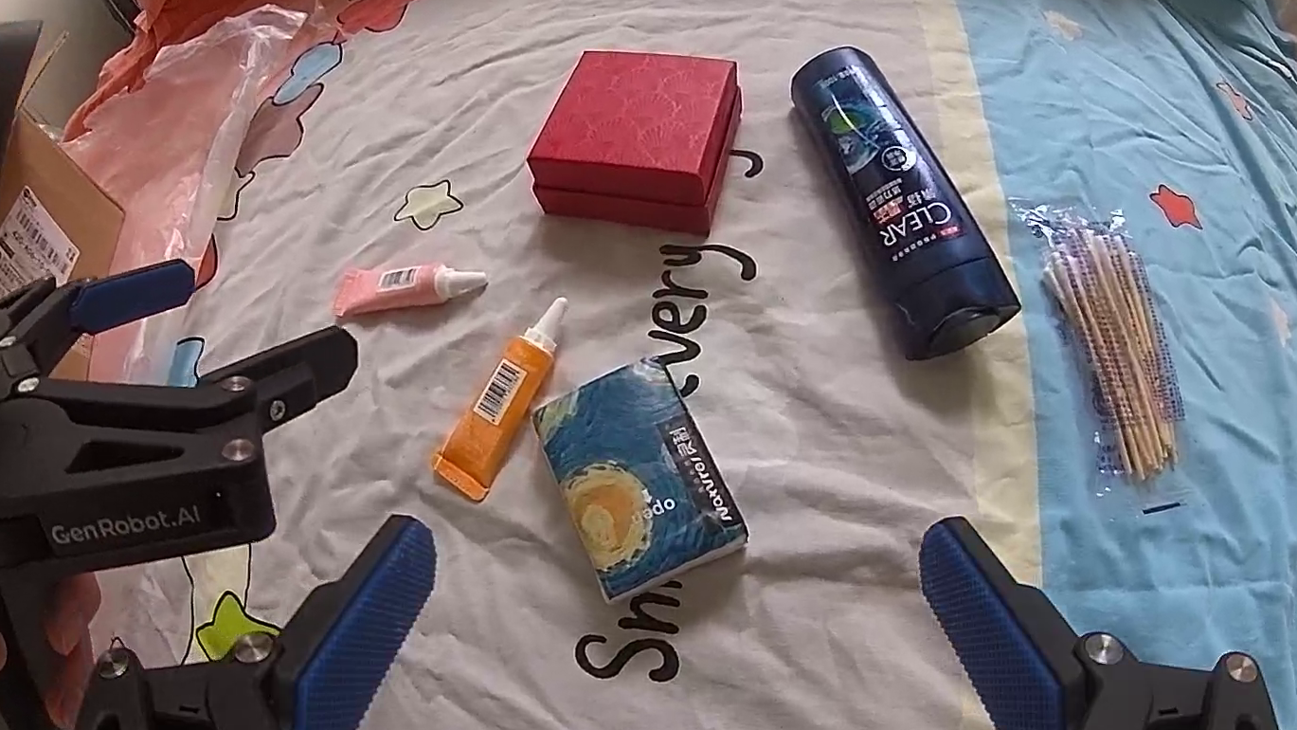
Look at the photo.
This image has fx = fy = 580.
If this photo were rotated 180 degrees, which would then sit nearer the top edge, the pink tube at pixel (407,284) or the starry-print tissue pack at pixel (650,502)?
(a) the starry-print tissue pack
(b) the pink tube
(a)
If the image is cropped to the columns between its right edge and the pink tube at pixel (407,284)'s center, is the starry-print tissue pack's center inside the crop?
(a) yes
(b) no
(a)
Suppose the starry-print tissue pack and the dark shampoo bottle at pixel (945,284) trade spots. Would the starry-print tissue pack then be the one farther right in the image?
(a) yes
(b) no
(a)
Reading this image like a line of Arabic text, which would you reach first, the dark shampoo bottle at pixel (945,284) or the orange tube at pixel (476,447)?
(a) the orange tube
(b) the dark shampoo bottle
(b)
